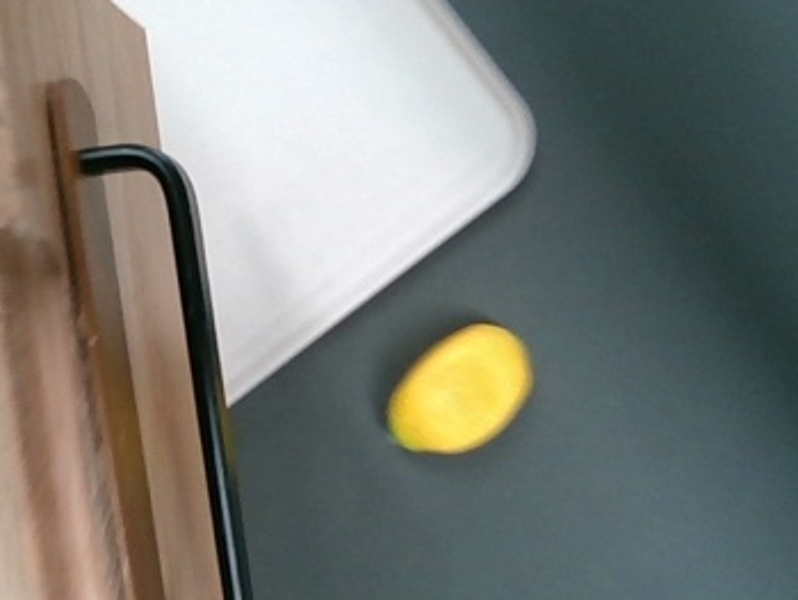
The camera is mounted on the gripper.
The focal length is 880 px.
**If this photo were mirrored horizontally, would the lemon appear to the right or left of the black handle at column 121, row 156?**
left

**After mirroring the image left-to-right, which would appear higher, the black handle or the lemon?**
the black handle

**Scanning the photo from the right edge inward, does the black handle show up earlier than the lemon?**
no

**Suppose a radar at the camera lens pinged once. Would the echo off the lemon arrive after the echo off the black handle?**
yes

